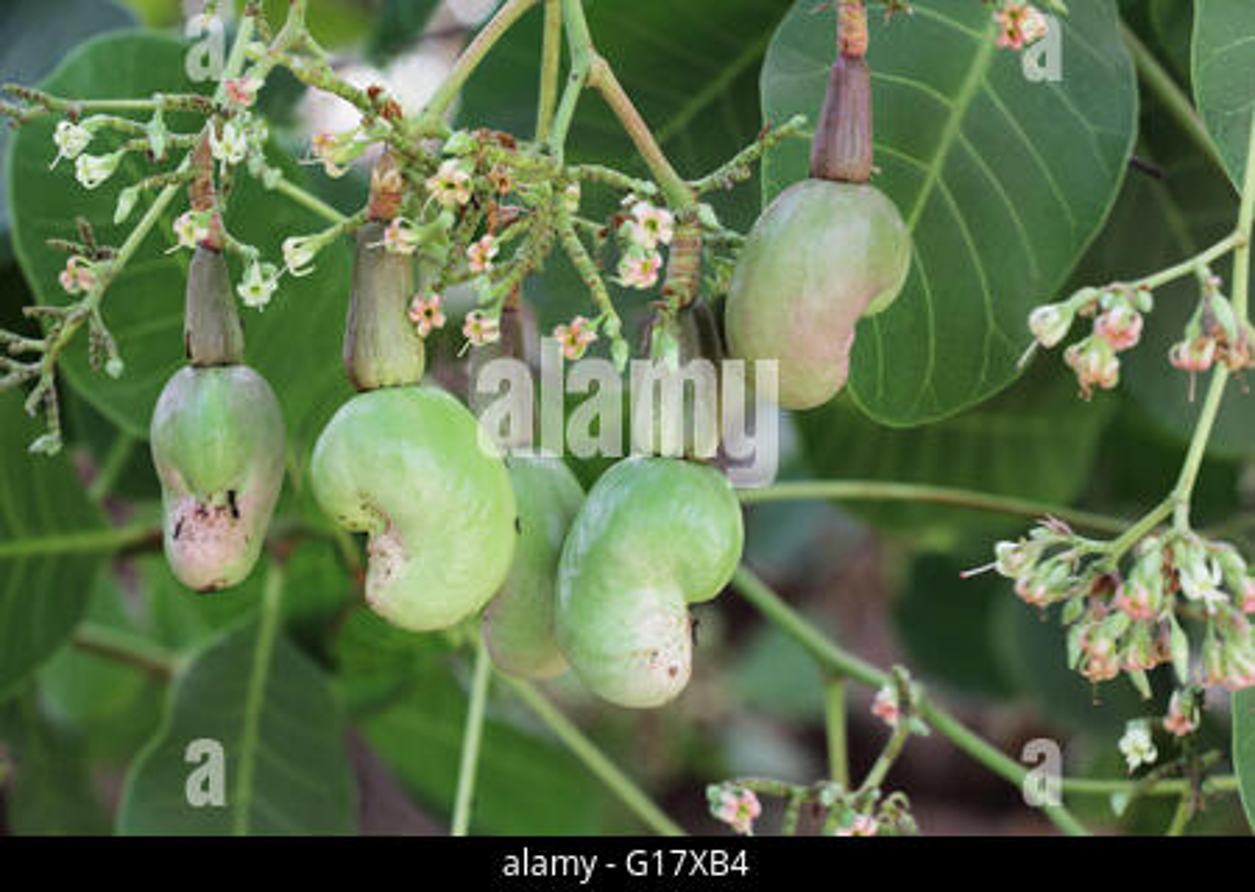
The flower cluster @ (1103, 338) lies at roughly 37 centimetres from the camera.
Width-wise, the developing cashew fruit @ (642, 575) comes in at 2 centimetres.
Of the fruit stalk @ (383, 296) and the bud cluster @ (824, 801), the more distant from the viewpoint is the bud cluster.
